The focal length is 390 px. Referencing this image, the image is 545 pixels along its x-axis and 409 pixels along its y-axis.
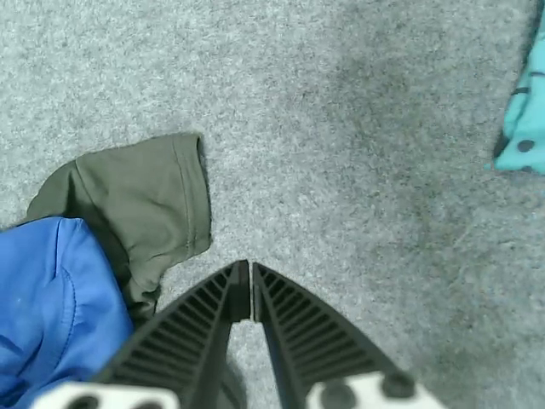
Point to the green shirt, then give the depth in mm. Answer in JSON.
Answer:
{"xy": [144, 204], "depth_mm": 271}

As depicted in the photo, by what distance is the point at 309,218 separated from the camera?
0.867ft

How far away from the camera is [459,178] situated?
0.827ft

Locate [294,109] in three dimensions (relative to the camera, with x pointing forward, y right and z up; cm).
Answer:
(25.7, 1.9, 6.1)

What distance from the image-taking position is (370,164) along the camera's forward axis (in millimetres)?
256

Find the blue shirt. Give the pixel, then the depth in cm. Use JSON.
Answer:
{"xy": [43, 299], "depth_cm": 25.9}

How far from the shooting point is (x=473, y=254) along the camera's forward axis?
25.7cm

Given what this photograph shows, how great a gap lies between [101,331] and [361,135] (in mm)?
209

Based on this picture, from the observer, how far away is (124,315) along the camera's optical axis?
0.253 metres

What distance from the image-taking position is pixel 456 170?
0.826ft

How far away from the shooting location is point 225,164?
26.7cm

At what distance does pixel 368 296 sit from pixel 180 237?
0.449 ft

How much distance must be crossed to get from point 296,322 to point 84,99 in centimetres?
25.3

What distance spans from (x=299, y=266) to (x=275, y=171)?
6.7 cm

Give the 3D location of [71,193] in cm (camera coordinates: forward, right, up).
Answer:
(27.6, -13.7, 0.5)

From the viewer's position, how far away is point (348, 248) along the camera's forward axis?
264mm
